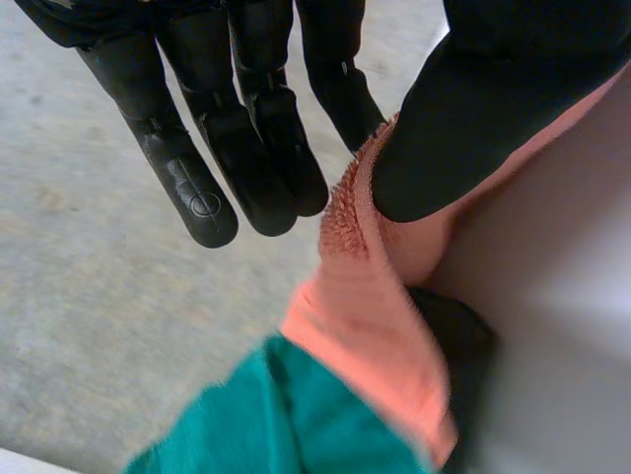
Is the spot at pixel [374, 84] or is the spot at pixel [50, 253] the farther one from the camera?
spot at pixel [374, 84]

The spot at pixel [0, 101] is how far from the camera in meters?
0.524

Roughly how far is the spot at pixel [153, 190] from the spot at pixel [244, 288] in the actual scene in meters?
0.203

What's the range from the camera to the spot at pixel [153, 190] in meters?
0.579

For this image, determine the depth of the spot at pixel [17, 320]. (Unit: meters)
0.526

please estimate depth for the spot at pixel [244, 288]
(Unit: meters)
0.616

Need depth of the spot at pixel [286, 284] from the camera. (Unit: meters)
0.636

